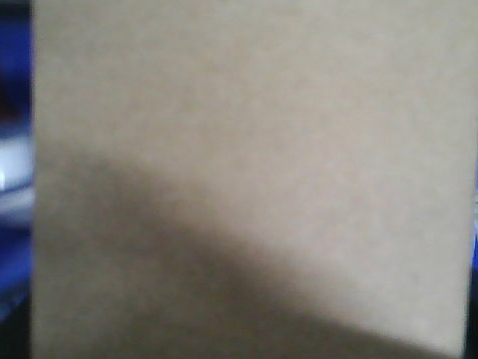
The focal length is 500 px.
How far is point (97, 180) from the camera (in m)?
0.08
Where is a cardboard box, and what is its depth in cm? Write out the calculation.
Location: (262, 123)
Opposite edges: (36, 144), (477, 144)
Size in pixels = 477 - 36 = 441 px
Physical size: about 6.5 cm
Depth = focal length * physical size / size in pixels = 500 * 6.5 / 441 = 7.4 cm
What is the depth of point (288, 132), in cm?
7.1
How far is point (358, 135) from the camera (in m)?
0.07
